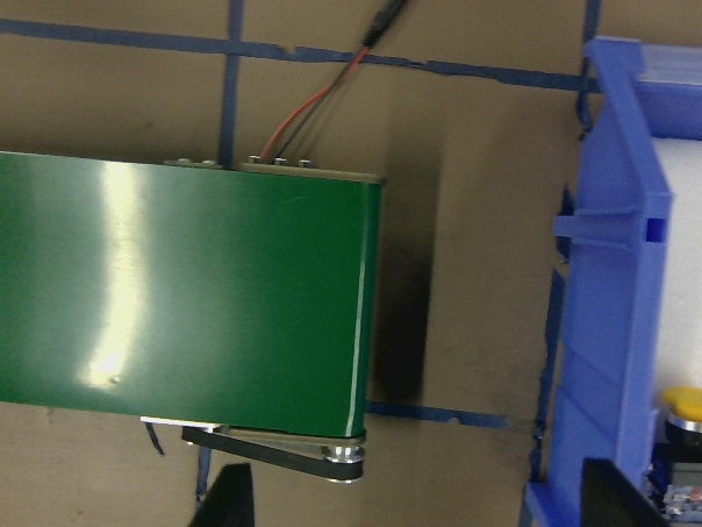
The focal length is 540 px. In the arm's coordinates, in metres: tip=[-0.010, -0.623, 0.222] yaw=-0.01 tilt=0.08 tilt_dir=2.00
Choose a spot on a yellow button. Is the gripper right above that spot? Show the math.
Yellow button: pixel (693, 404)
Going straight down, the gripper lands at: (403, 347)
Gap right in the image ≈ 0.172 m
Gap up in the image ≈ -0.028 m
Image right, in the arm's axes = (cos(yaw), sin(yaw)) = (cos(-0.01), sin(-0.01)) = (1.000, -0.010)
Image up, in the arm's axes = (-sin(yaw), cos(yaw)) = (0.010, 1.000)
Move = gap right · image right + gap up · image up = 0.172 · (1.000, -0.010) + (-0.028) · (0.010, 1.000) = (0.172, -0.030) m
Goal = tip + move = (-0.010, -0.623) + (0.172, -0.030) = (0.162, -0.653) m
Length of the move = √(0.172² + (-0.030)²) = 0.175 m
Lined up (within 0.02 m)? 0.175 ≥ 0.02, so no
